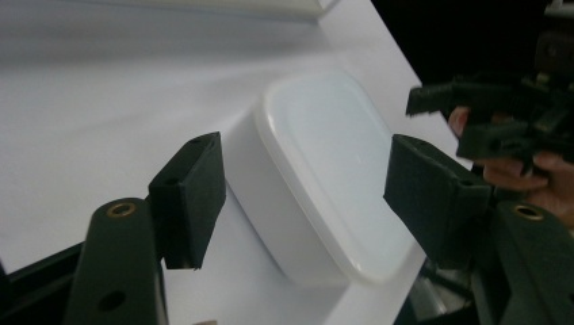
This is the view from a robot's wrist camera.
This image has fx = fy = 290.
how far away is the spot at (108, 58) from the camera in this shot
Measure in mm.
About 171 millimetres from the camera.

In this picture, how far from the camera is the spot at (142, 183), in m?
Looks like 0.155 metres.

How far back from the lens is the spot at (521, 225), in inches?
Roughly 2.6 inches.

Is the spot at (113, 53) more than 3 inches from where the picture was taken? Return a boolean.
true

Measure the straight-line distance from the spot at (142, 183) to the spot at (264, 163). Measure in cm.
That's roughly 6.5 centimetres.

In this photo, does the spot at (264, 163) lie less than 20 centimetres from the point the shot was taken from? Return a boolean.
true

